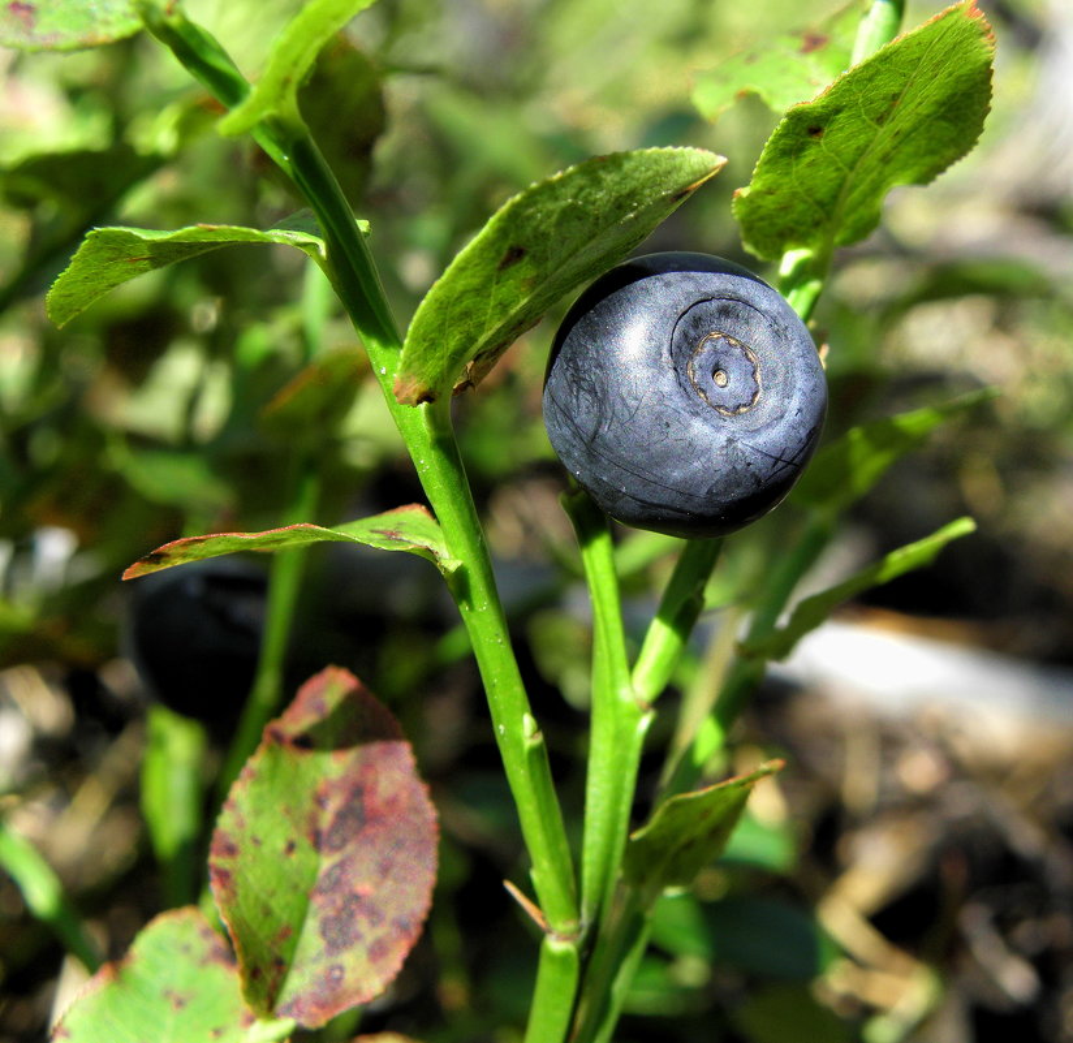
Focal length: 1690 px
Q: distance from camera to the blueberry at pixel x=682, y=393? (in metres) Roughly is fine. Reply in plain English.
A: Seen from the camera, the blueberry at pixel x=682, y=393 lies at a depth of 0.05 m.
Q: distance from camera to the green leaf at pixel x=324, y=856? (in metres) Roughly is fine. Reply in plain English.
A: Seen from the camera, the green leaf at pixel x=324, y=856 lies at a depth of 0.06 m.
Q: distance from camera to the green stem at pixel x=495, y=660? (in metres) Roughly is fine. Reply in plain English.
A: Seen from the camera, the green stem at pixel x=495, y=660 lies at a depth of 0.05 m.
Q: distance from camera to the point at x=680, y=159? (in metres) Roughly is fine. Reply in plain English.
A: Seen from the camera, the point at x=680, y=159 lies at a depth of 0.04 m.
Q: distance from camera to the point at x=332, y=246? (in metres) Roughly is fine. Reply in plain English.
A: Seen from the camera, the point at x=332, y=246 lies at a depth of 0.05 m.
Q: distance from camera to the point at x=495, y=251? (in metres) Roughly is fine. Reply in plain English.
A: Seen from the camera, the point at x=495, y=251 lies at a depth of 0.04 m.
